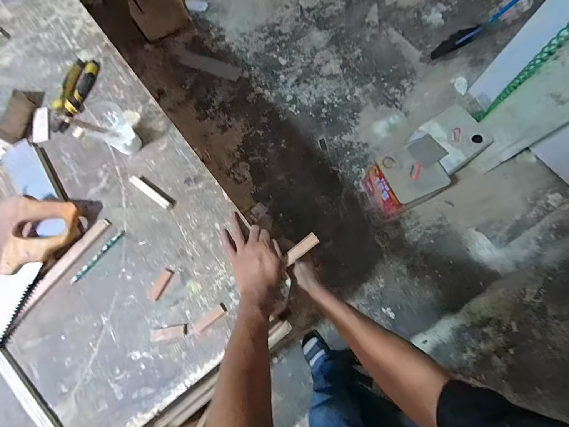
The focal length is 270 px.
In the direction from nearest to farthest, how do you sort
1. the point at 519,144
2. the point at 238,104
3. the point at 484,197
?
1. the point at 519,144
2. the point at 484,197
3. the point at 238,104

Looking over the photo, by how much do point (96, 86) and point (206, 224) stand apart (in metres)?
0.414

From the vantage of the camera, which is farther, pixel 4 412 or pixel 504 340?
pixel 504 340

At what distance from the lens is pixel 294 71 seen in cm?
160.6

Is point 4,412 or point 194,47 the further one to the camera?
point 194,47

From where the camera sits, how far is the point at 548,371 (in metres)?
1.119

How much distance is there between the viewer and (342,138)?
146.8 centimetres

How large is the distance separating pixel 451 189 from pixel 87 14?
1553mm

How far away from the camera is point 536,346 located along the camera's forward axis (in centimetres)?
115.0

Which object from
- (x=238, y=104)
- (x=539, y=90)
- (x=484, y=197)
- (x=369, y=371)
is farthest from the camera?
(x=238, y=104)

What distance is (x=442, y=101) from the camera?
1.465m

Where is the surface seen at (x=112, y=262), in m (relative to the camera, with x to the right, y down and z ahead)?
(-0.320, 0.091, 0.508)

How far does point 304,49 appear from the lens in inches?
64.73

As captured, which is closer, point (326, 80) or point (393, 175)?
point (393, 175)

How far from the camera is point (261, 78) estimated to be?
1.592m

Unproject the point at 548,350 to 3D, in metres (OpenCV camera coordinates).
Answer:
(1.098, 0.571, 1.139)

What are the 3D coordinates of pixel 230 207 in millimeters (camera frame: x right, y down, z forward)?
(-104, -12, 529)

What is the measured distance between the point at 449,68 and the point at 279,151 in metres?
1.096

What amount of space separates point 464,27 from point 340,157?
116.8cm

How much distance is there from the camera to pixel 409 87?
5.039 feet

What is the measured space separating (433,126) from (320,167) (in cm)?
53.4

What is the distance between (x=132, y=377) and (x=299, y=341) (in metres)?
0.844

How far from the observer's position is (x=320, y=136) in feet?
4.832
